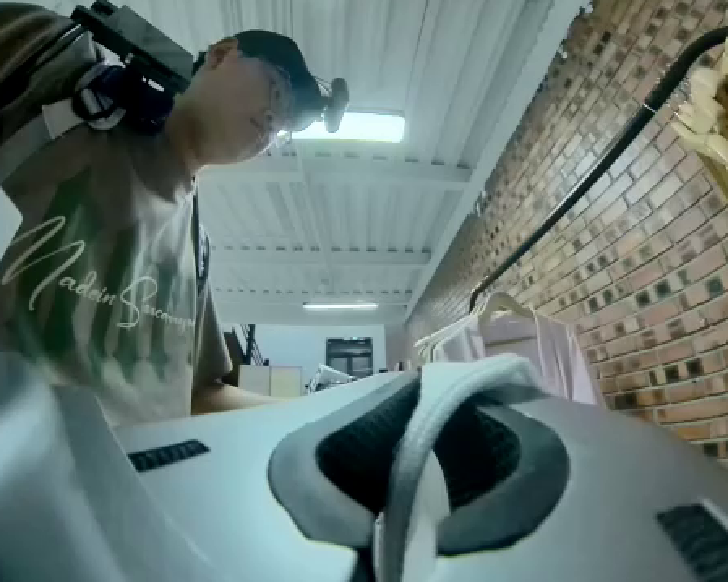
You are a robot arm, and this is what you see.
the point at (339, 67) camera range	1.16 m
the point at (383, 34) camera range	0.94 m
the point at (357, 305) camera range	4.06 m
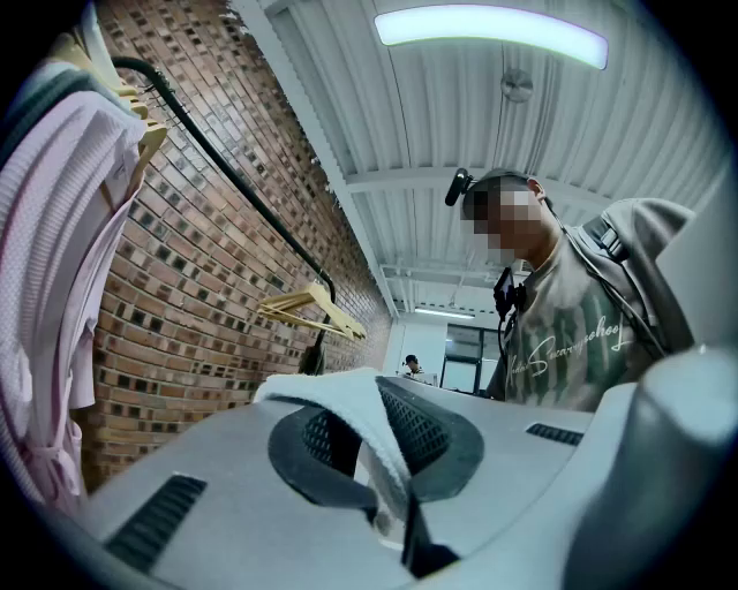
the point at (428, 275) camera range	2.66 m
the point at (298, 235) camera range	1.06 m
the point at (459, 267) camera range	2.49 m
